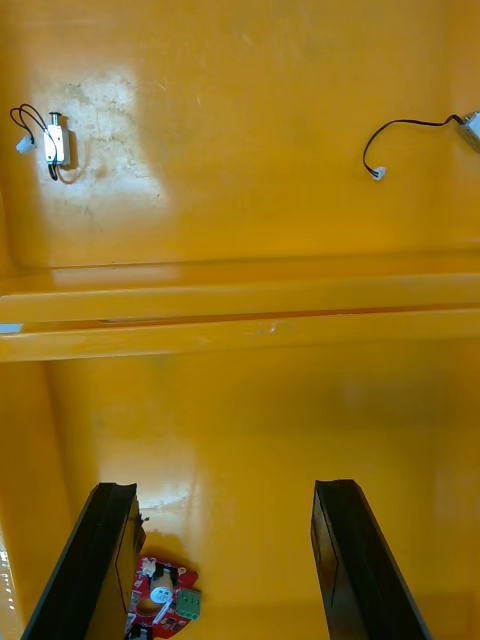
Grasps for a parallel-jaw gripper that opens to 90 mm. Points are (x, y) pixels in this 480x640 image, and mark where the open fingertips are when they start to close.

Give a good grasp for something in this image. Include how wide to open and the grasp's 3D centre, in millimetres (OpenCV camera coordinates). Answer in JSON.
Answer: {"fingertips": [[57, 96], [58, 182]], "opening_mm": 47, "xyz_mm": [-100, -99, 227]}

